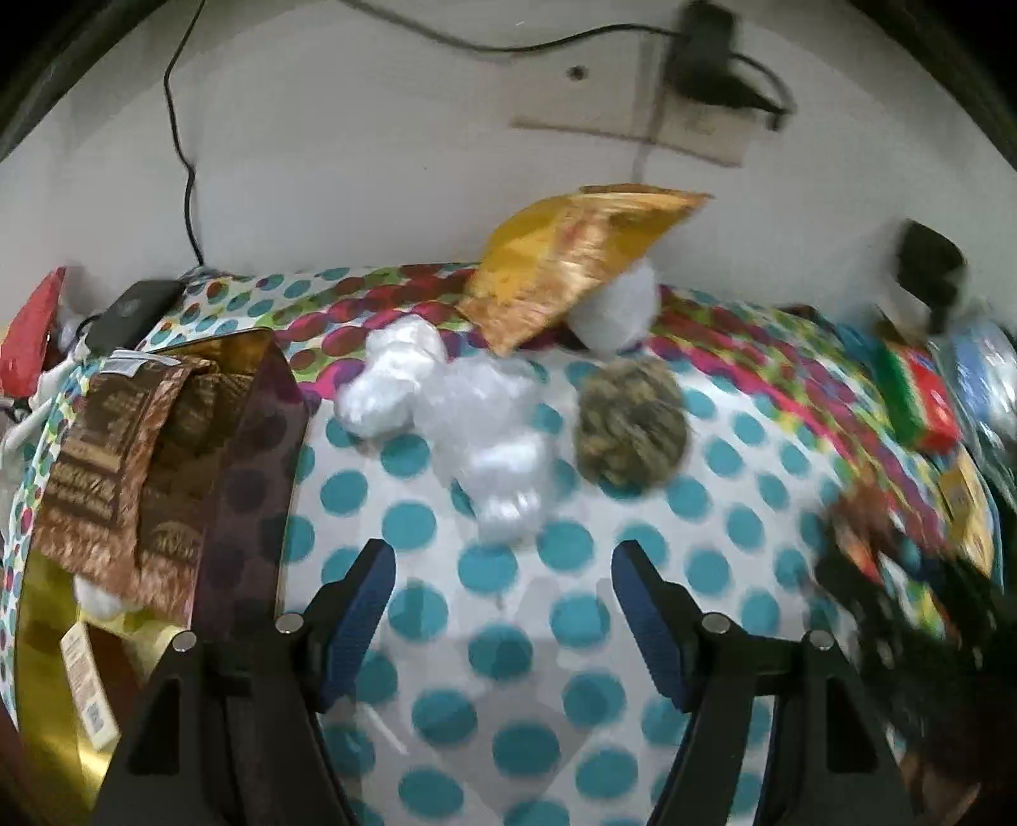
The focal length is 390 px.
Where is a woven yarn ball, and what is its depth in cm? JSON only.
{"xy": [630, 431], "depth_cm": 14.6}
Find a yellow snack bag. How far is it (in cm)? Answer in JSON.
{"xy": [556, 250], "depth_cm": 17.8}
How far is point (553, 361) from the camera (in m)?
0.226
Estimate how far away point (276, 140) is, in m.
0.197
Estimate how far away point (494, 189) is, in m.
0.242
